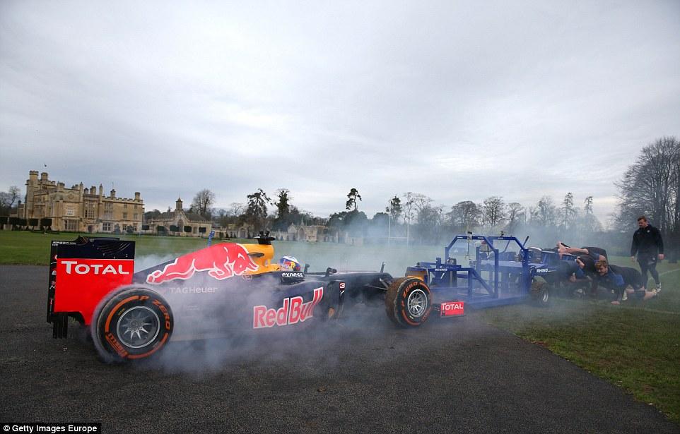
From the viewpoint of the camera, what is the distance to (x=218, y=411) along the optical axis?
10.6 ft

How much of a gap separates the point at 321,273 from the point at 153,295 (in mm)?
3125

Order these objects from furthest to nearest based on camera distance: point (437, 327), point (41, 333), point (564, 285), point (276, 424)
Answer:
point (564, 285)
point (437, 327)
point (41, 333)
point (276, 424)

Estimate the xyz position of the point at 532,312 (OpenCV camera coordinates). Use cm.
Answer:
(436, 216, 827)

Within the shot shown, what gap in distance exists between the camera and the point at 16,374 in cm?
382

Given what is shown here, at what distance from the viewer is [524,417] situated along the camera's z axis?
330 centimetres

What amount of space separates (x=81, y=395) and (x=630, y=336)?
7.81 metres

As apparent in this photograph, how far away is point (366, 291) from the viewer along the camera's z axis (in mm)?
6746

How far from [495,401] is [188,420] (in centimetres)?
286

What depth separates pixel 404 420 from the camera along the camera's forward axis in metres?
3.19

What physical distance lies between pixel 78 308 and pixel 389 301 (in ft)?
14.5

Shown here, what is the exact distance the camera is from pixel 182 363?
4.39m

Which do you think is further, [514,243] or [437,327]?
[514,243]

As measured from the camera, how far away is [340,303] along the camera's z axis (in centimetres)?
617

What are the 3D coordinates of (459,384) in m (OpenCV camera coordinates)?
(1.32, 1.85, 4.02)

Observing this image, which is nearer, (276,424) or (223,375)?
(276,424)

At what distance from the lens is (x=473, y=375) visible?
432 centimetres

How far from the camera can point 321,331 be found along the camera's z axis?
6.12m

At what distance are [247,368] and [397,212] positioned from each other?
17281 millimetres

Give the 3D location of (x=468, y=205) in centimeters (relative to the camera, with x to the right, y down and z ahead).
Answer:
(1251, -117, 3562)

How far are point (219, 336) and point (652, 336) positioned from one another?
6.95 metres

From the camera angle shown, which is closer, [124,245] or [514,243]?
[124,245]

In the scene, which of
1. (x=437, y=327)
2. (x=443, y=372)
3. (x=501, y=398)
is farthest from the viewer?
(x=437, y=327)
